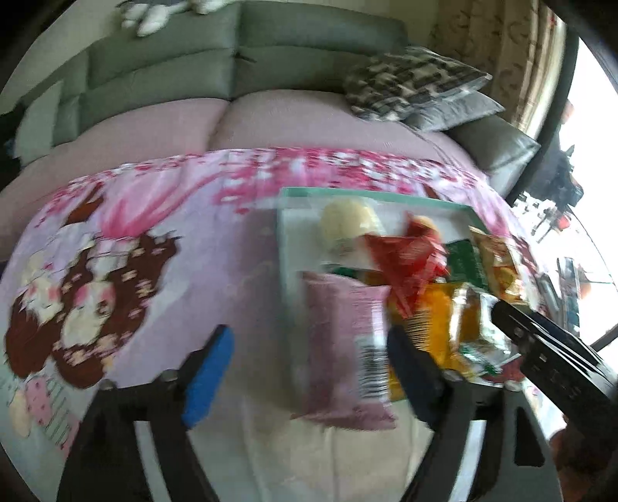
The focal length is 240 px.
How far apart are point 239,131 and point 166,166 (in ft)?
0.629

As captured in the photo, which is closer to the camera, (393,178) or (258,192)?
(258,192)

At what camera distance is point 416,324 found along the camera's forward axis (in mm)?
160

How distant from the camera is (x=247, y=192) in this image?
0.950 feet

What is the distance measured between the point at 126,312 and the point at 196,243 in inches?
4.14

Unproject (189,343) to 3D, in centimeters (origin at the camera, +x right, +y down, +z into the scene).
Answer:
(-9.7, 6.4, 17.1)

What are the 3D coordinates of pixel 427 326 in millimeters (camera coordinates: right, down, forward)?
(88, 44, 155)

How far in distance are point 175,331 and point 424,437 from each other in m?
0.226

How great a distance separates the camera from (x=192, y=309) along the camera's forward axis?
0.621ft

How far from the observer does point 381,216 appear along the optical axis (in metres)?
0.286

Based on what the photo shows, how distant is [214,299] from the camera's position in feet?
0.651

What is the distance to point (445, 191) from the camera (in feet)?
1.210

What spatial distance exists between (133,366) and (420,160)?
58.9 cm

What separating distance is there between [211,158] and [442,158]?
0.539 metres

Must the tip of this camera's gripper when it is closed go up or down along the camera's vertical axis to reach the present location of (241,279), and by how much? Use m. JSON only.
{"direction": "up", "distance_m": 0.022}

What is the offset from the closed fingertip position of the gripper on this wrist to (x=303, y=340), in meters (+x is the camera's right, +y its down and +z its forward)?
(-0.004, 0.025, 0.054)

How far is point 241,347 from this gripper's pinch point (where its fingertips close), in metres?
0.076

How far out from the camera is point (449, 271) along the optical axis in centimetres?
21.7

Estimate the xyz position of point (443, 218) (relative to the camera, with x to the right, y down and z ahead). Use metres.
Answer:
(0.201, -0.070, 0.308)

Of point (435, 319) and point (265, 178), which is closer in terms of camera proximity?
point (435, 319)

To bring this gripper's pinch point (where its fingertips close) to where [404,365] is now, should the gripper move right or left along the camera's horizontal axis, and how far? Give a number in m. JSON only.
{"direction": "right", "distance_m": 0.040}

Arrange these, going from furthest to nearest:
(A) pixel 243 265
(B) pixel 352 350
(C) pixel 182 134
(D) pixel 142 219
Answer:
(C) pixel 182 134 → (D) pixel 142 219 → (A) pixel 243 265 → (B) pixel 352 350

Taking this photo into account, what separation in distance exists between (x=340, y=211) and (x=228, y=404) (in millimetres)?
195

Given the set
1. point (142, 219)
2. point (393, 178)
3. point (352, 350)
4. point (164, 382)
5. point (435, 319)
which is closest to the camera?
point (164, 382)

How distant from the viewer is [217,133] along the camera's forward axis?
478 mm

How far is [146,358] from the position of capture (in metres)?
0.156

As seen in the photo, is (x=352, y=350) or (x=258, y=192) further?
(x=258, y=192)
